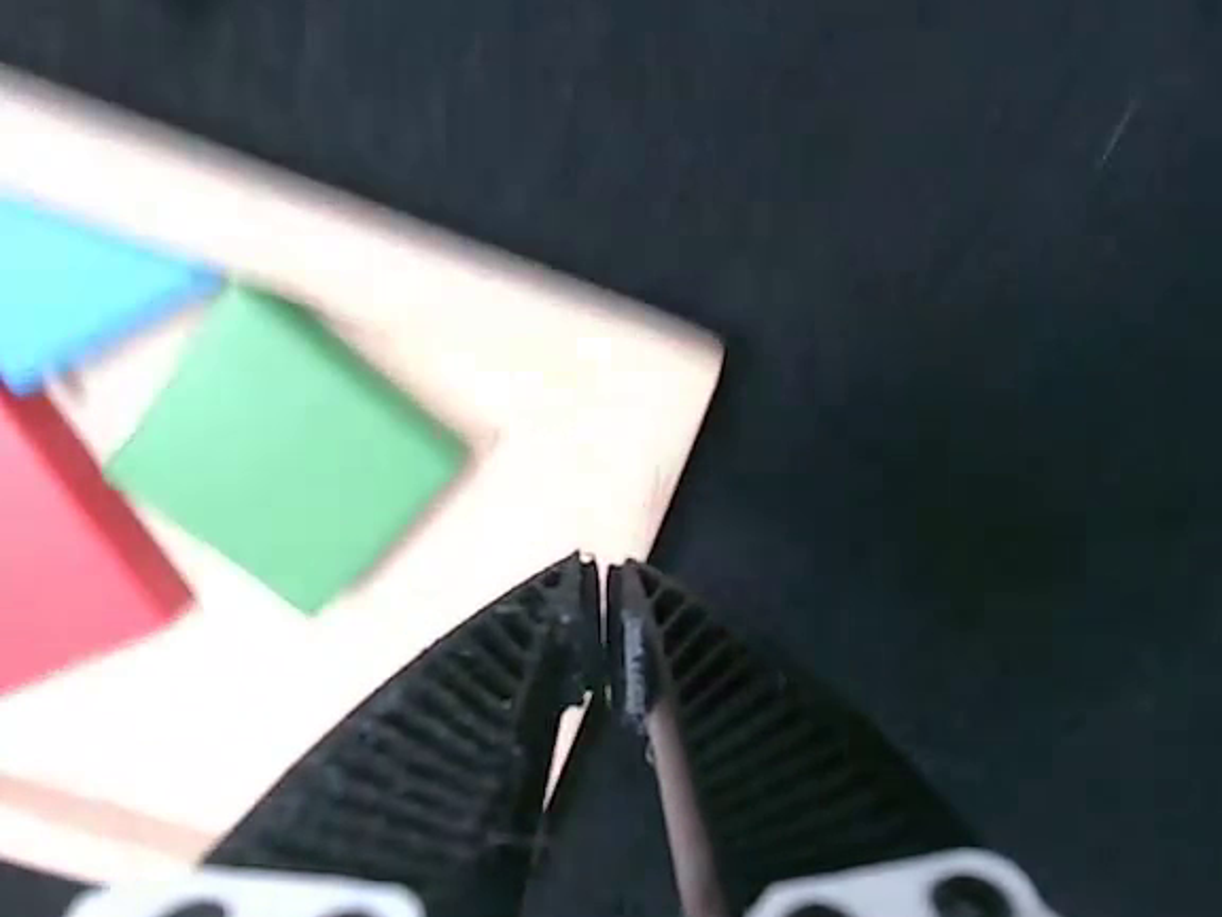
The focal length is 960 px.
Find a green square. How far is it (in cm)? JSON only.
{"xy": [281, 451], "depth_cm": 13.3}
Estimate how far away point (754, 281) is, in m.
0.13
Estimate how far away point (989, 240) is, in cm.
12.4
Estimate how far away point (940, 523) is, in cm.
14.2
